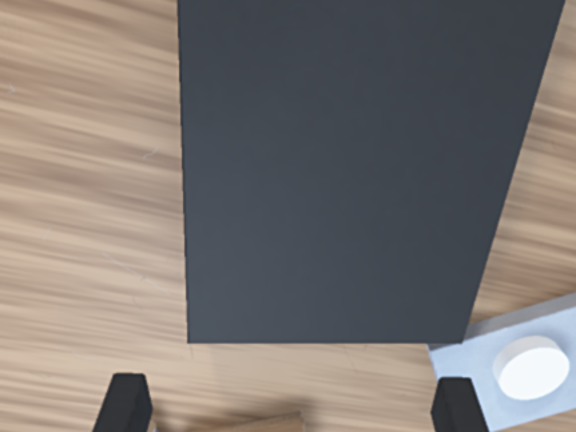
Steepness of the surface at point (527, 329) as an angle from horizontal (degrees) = 3
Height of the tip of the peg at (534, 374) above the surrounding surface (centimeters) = 0.9
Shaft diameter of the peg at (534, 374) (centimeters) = 3.7
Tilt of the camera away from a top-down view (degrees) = 29
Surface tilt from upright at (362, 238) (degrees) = 90
